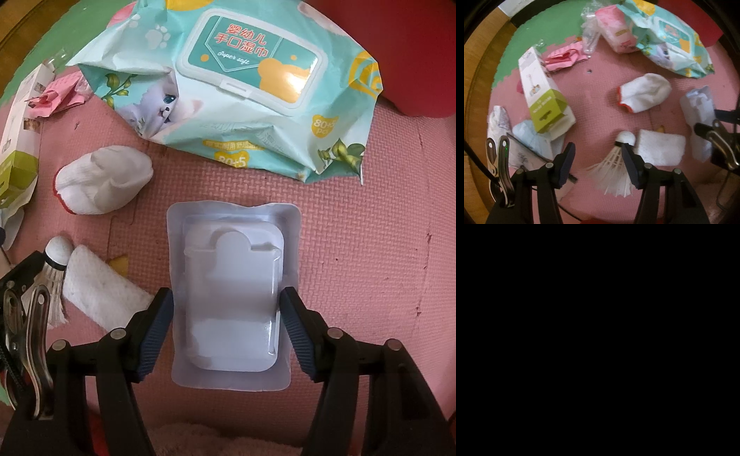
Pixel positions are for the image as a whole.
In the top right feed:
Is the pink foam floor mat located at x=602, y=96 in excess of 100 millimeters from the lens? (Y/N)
Y
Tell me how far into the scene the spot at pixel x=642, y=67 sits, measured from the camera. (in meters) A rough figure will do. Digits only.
0.16
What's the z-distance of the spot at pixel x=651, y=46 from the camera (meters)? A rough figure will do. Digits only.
0.11
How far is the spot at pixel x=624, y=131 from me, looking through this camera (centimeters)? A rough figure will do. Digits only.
14
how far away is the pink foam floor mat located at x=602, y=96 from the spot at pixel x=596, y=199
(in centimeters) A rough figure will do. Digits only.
18
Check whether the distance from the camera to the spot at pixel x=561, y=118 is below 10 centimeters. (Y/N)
N
